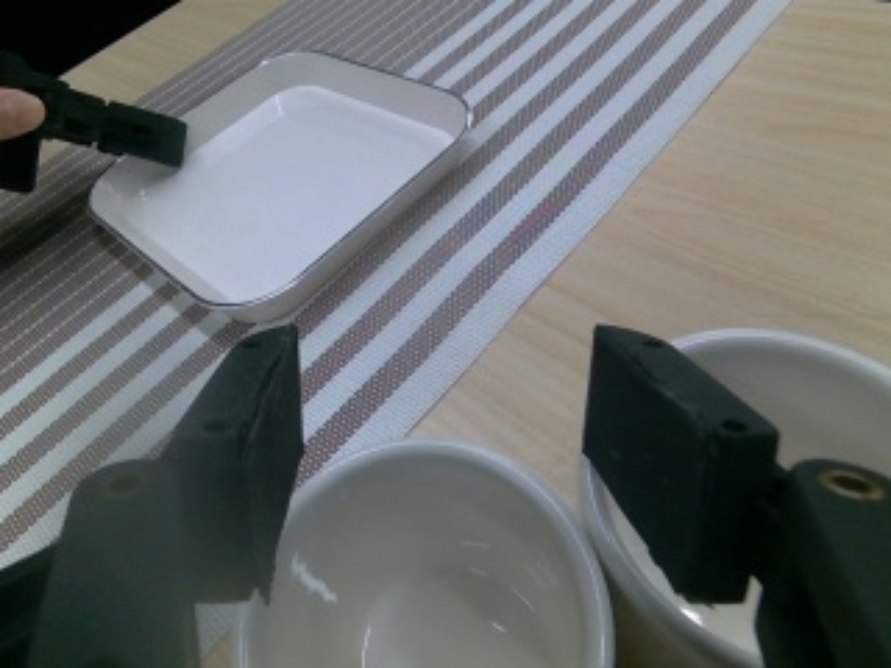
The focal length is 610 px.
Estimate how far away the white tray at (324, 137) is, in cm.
30.5
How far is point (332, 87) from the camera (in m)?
0.335
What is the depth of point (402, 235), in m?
0.254
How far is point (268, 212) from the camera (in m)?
0.283
